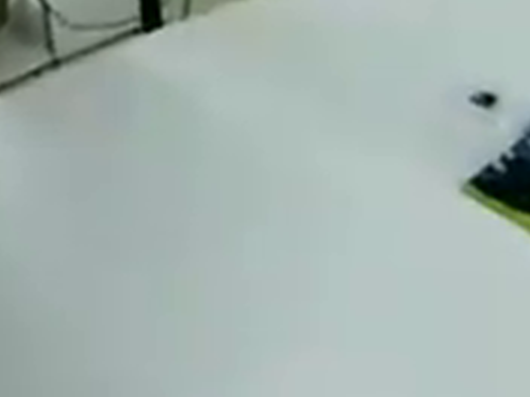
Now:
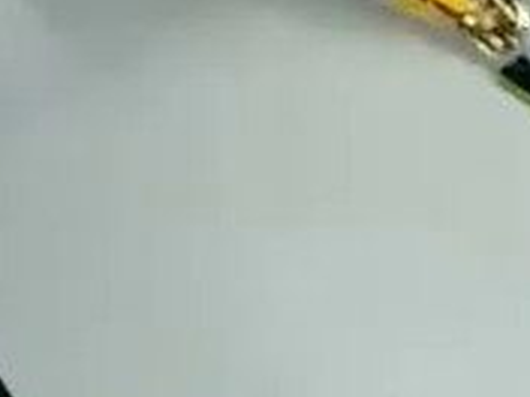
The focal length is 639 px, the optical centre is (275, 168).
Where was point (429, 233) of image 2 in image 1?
[403, 337]
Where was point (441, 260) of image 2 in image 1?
[415, 362]
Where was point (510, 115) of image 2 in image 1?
[479, 222]
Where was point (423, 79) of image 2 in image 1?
[395, 192]
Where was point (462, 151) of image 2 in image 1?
[433, 259]
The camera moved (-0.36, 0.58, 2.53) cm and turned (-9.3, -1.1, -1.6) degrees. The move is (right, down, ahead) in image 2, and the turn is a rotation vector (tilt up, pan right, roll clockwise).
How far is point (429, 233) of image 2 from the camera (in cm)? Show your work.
Match in image 1: (403, 337)
Lens distortion: too large to triangulate
Depth ≈ 30.1 cm
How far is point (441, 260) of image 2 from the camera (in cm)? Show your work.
Match in image 1: (415, 362)
Lens distortion: too large to triangulate
Depth ≈ 29.1 cm
